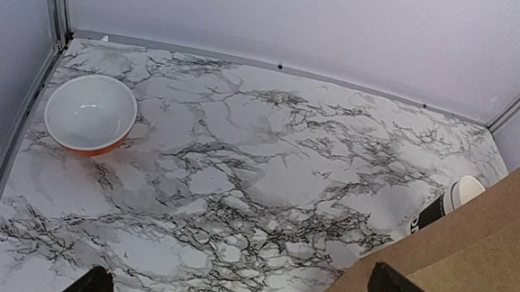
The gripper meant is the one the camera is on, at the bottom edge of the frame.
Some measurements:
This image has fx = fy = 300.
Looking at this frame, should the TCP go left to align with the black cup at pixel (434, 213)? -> no
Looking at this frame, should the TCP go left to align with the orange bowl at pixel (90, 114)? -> yes
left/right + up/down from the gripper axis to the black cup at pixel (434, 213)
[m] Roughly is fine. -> 0.27 m to the right, 0.17 m down
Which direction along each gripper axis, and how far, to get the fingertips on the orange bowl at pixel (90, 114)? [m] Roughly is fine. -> 0.20 m to the left, 0.05 m down, 0.29 m forward
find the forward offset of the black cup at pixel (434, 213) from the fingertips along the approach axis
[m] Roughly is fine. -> 0.21 m
